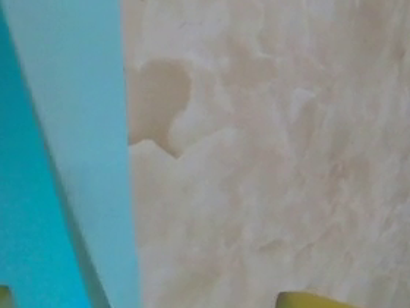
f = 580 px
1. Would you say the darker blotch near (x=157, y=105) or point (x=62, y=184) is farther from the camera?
The darker blotch near (x=157, y=105) is the more distant one.
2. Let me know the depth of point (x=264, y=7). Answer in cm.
It's about 20.0 cm away.
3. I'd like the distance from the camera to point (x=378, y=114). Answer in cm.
Depth: 32.6 cm.
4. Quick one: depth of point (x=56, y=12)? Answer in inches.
Estimated at 4.9 in.
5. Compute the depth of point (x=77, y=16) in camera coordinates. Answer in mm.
130 mm, roughly.
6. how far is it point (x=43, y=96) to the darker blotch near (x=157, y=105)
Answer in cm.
Somewhere around 4.4 cm.
